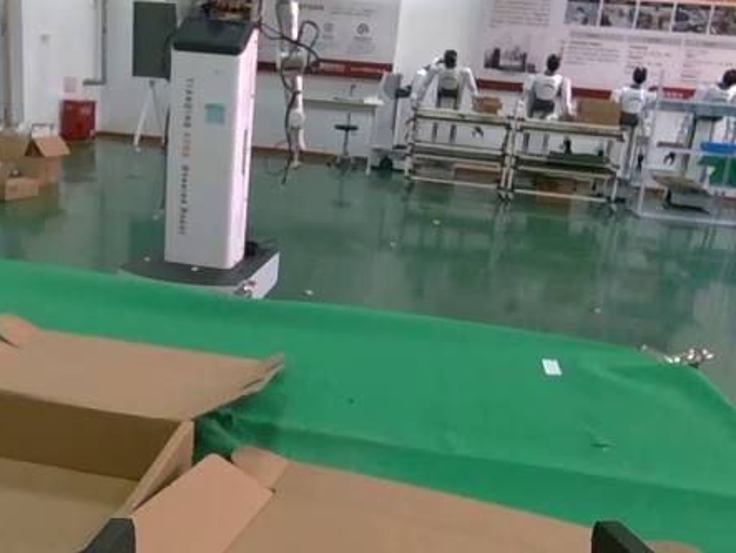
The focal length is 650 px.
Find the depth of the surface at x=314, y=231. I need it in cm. Close to 438.4 cm.
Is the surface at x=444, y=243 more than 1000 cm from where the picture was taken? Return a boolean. False
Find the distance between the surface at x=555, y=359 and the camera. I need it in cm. It's about 74.3 cm away.
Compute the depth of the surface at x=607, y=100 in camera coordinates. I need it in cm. Maybe 626.7 cm.
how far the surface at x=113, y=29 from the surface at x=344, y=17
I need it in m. I get 2.455 m.
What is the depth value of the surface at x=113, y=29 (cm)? Depth: 659.6 cm.
